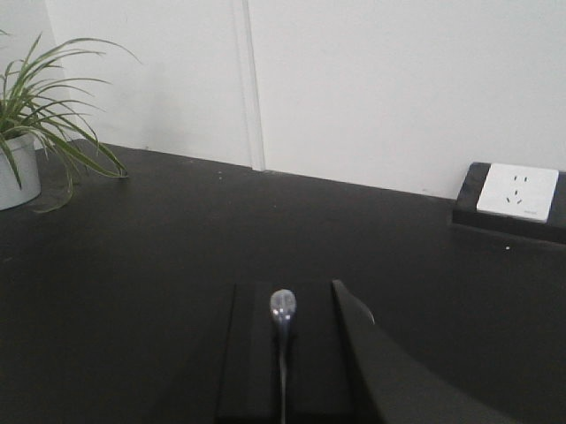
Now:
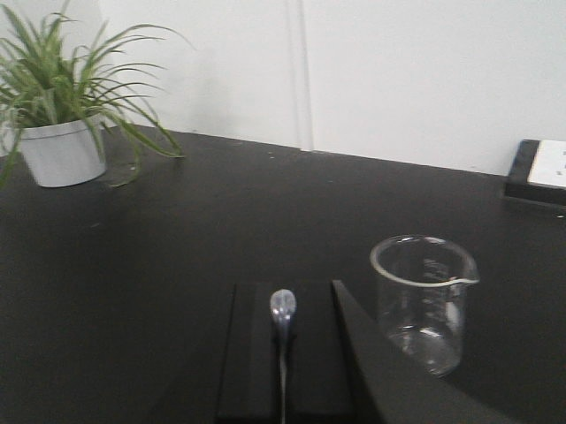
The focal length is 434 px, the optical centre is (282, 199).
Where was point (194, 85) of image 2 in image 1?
[141, 100]
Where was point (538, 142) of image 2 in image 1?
[488, 165]
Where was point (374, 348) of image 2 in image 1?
on the gripper
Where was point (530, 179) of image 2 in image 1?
[479, 206]
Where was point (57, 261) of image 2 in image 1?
out of view
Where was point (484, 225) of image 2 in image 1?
[429, 258]
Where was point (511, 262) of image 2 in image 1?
[454, 304]
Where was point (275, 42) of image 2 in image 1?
[221, 57]
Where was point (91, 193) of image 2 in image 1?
[16, 221]
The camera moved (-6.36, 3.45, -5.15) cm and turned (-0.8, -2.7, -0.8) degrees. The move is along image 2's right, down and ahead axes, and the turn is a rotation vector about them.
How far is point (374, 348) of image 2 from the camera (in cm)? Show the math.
Same point in image 1: it moves with the camera, so can't triangulate
Depth ≈ 8.4 cm
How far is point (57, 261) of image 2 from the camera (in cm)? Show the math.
Same point in image 1: out of view, so can't triangulate
Depth ≈ 61.6 cm
